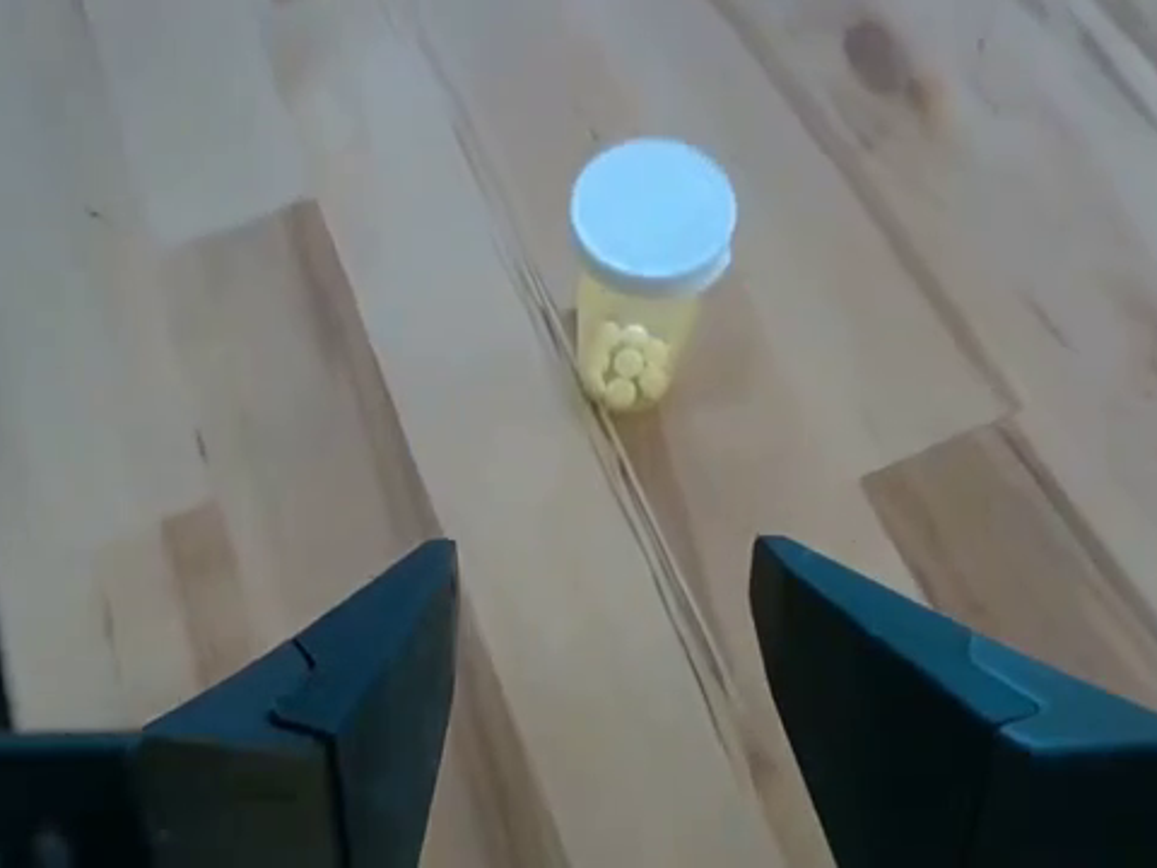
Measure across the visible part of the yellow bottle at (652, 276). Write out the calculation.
Real size ≈ 2.2 cm
Edge pixels: (582, 276), (719, 276)
Size in pixels = 719 - 582 = 137 px
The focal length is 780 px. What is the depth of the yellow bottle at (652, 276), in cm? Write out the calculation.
Distance from the camera = focal length * real size / size in pixels = 780 * 2.2 / 137 = 12.5 cm
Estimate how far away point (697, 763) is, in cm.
15.1
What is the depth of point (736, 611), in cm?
16.1
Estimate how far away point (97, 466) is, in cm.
17.4
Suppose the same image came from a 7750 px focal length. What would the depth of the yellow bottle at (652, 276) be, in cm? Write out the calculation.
Distance from the camera = focal length * real size / size in pixels = 7750 * 2.2 / 137 = 124.5 cm
